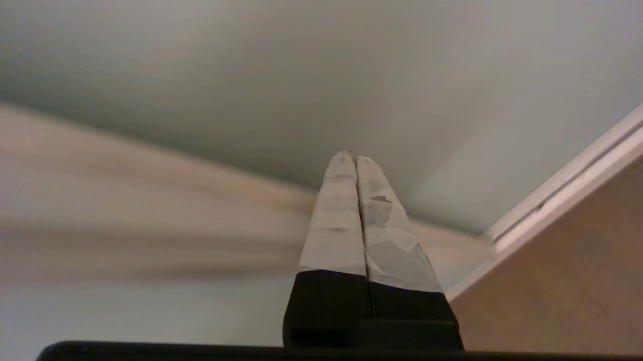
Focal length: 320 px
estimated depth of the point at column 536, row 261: 662 mm
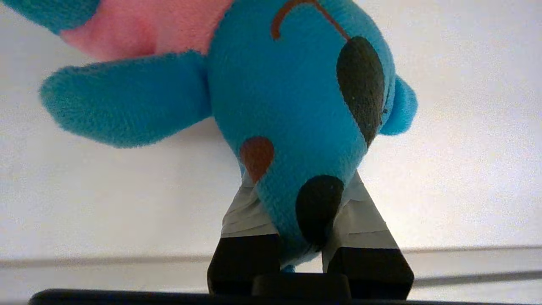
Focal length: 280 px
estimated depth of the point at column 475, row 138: 257 mm
